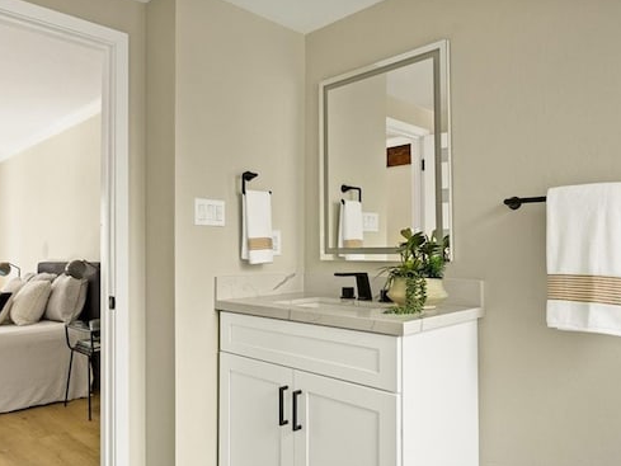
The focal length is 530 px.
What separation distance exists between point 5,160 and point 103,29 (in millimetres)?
5302

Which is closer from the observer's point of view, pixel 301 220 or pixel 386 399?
pixel 386 399

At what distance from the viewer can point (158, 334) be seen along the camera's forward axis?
7.14 ft

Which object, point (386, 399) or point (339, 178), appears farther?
point (339, 178)

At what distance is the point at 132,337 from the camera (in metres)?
2.22

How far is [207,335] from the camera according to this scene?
2.20 metres

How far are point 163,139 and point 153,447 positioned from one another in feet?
4.26

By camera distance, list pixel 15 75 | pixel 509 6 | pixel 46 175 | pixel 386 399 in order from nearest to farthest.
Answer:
pixel 386 399
pixel 509 6
pixel 15 75
pixel 46 175

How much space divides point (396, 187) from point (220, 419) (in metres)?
1.24

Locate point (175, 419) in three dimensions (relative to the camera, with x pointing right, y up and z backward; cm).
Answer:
(-54, -75, -208)

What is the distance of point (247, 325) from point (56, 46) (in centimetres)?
215

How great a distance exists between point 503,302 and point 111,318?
156 cm

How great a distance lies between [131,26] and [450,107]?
4.57 feet

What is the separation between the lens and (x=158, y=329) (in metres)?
2.18

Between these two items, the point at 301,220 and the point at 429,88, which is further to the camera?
the point at 301,220

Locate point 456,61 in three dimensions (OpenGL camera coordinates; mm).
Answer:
(572, 673, -2110)

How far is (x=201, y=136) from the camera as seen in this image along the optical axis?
2.20m

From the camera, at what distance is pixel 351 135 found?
249 centimetres

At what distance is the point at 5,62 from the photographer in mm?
3325

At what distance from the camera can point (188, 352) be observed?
2120 millimetres

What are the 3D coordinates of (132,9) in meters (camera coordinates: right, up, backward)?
(-0.77, 0.97, -2.29)

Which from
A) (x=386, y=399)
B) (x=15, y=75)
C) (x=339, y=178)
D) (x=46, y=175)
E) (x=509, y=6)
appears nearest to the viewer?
(x=386, y=399)

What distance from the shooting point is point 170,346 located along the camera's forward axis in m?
2.10
